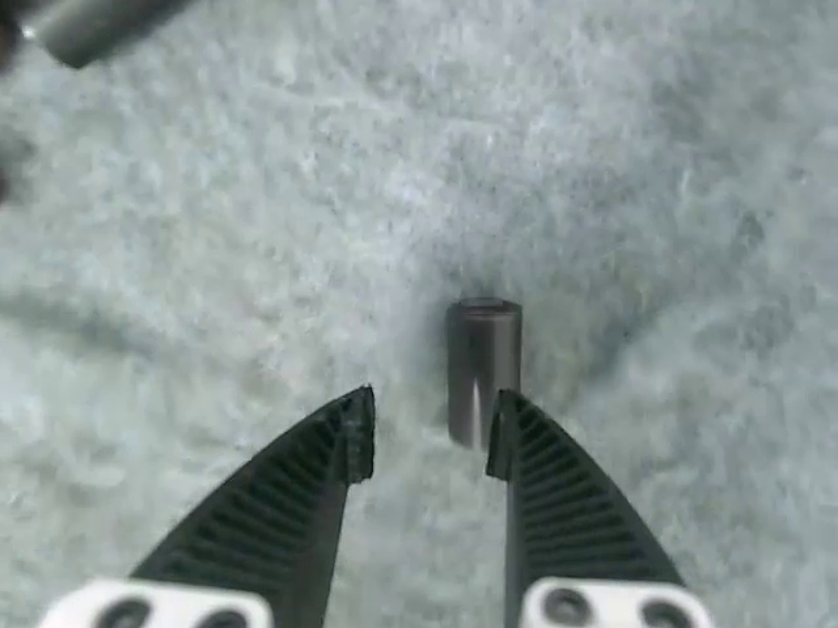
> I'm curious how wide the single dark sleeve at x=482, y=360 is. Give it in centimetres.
1.8 centimetres
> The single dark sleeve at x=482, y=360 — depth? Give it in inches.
5.6 inches
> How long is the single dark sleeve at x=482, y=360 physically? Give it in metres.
0.038 metres
